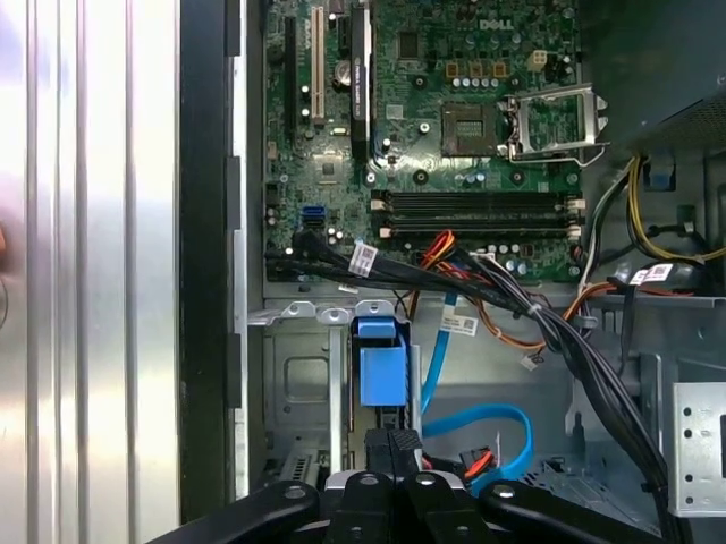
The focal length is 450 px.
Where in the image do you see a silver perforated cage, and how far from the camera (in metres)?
(700, 481), 0.201 metres

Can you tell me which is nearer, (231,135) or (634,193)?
(231,135)

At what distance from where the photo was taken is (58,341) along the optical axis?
358 millimetres

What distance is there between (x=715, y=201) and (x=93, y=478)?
1.786 feet

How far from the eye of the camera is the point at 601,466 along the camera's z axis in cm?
33.0

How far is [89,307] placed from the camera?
359 millimetres

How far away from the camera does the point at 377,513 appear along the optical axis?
0.315ft

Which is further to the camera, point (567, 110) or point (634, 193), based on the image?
point (567, 110)

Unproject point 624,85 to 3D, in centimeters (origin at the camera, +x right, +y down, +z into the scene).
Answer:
(17.9, -13.0, 30.2)

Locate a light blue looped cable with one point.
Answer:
(526, 440)

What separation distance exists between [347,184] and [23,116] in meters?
0.269

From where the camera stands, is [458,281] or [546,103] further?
[546,103]

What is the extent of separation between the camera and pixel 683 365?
240mm

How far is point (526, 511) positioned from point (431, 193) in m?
0.266

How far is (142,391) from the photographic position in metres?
0.359

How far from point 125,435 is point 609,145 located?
43.2 cm

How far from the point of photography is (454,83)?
0.342m

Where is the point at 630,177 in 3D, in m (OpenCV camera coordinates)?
(0.202, -0.075, 0.333)

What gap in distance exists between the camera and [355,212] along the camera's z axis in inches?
13.54
